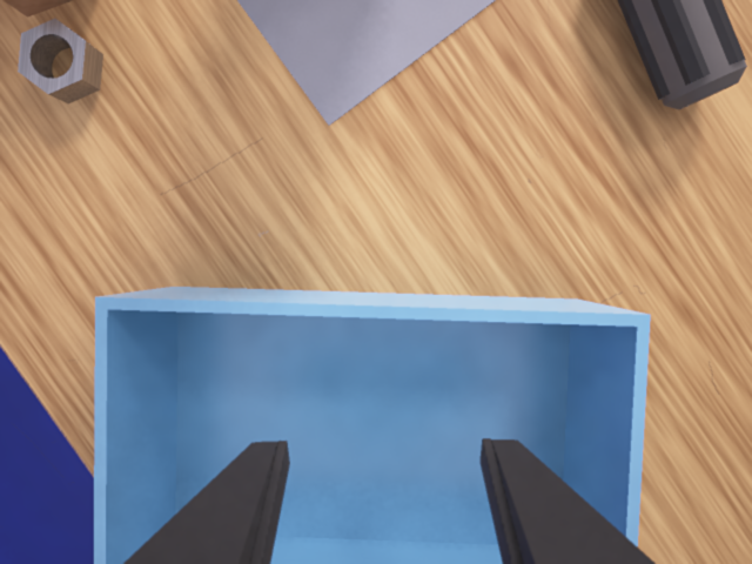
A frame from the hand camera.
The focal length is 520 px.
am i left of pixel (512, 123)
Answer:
yes
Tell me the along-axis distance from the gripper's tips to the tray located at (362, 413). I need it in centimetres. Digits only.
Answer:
4.8
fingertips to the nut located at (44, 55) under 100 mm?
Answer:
no
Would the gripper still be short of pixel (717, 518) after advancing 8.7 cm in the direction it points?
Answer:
no
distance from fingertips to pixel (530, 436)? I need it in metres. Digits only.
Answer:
0.075
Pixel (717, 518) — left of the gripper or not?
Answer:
no
